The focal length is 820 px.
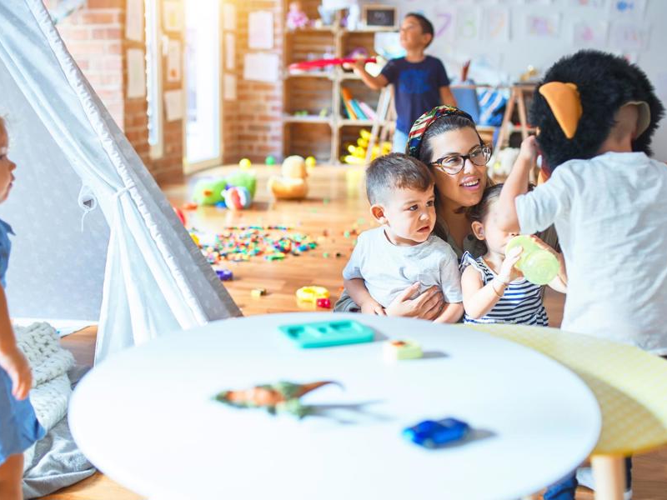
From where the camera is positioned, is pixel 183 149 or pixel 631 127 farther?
pixel 183 149

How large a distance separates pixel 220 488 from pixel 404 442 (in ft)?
0.65

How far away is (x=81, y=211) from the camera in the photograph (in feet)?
8.45

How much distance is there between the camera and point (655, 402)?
1.04 metres

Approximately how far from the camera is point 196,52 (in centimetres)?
704

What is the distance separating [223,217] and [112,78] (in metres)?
1.16

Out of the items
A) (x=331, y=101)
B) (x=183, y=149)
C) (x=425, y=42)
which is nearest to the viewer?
(x=425, y=42)

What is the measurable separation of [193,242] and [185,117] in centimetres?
421

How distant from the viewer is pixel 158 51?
19.1 ft

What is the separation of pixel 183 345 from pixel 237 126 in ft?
22.1

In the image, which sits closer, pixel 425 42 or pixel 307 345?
pixel 307 345

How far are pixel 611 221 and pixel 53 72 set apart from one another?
1.53 m

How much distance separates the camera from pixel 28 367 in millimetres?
1227

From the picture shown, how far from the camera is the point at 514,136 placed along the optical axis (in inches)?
288

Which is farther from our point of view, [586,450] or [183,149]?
[183,149]

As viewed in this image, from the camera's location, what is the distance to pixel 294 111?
25.9ft

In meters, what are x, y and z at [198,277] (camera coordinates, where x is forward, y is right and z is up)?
(2.23, -0.37, -0.07)

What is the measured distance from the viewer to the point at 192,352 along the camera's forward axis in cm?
109

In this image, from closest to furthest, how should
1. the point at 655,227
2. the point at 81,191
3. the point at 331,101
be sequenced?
the point at 655,227, the point at 81,191, the point at 331,101

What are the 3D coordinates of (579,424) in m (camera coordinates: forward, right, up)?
(0.88, 0.27, -0.19)

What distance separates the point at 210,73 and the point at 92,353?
16.5ft

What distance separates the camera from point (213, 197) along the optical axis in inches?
202

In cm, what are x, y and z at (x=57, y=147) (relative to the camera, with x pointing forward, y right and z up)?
(251, -83, 31)
